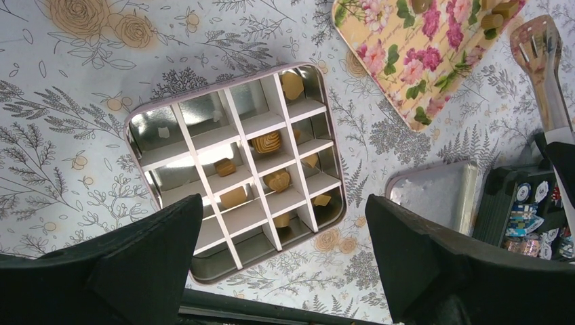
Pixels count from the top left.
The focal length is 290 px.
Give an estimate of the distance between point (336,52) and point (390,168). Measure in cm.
18.4
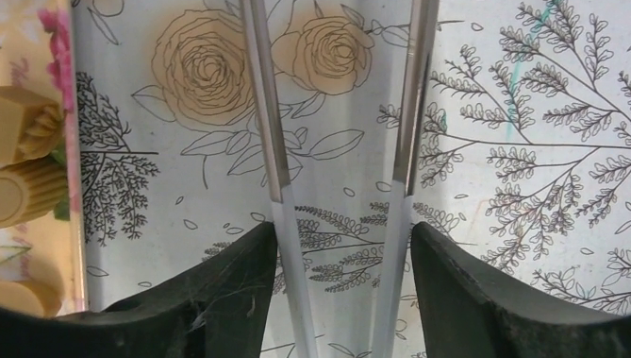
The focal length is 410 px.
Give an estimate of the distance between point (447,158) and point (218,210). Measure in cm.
8.6
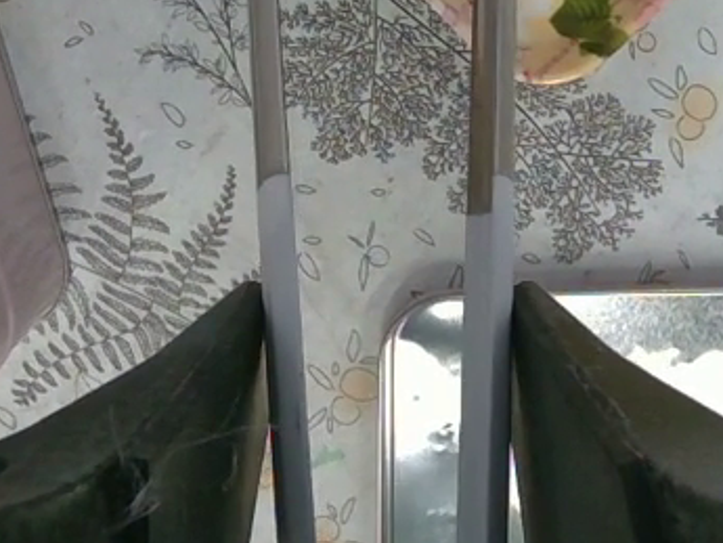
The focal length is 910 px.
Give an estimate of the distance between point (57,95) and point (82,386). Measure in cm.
8.9
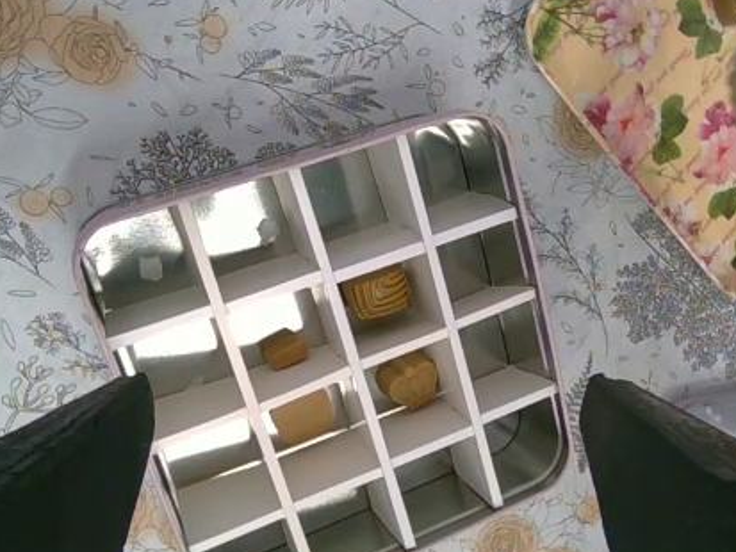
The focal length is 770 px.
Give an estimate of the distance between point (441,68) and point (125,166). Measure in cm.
15.2
